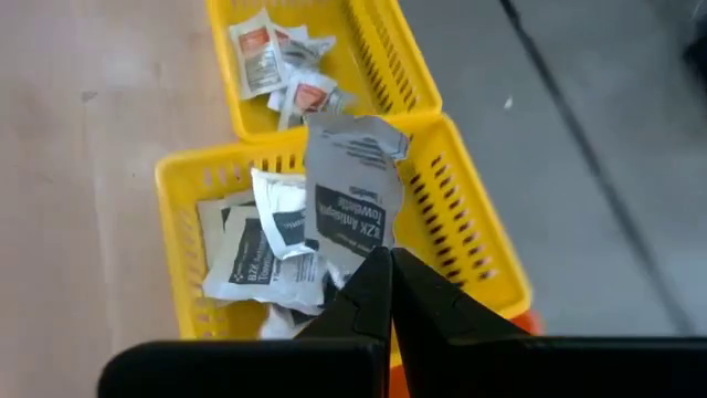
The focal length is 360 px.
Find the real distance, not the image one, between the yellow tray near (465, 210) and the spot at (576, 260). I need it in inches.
34.9 in.
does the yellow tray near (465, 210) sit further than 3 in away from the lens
Yes.
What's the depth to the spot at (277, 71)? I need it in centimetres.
23.5 cm.
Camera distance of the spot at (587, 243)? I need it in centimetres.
94.5 cm.
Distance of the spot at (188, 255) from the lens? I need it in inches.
6.0 in.
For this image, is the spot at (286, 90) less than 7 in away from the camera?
No.
